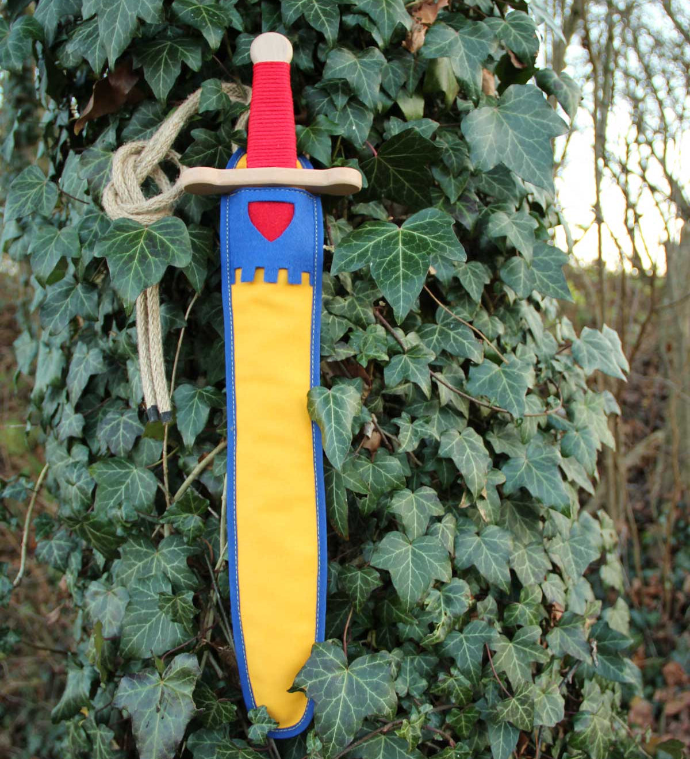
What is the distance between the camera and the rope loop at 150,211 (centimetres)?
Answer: Approximately 78 cm.
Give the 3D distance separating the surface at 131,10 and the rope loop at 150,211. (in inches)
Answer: Approximately 6 in.
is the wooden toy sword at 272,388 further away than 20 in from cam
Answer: Yep.
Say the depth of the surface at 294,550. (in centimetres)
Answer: Approximately 74 cm.
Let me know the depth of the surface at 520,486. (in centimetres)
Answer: Approximately 83 cm.
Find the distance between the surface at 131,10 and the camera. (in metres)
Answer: Approximately 0.75 m.
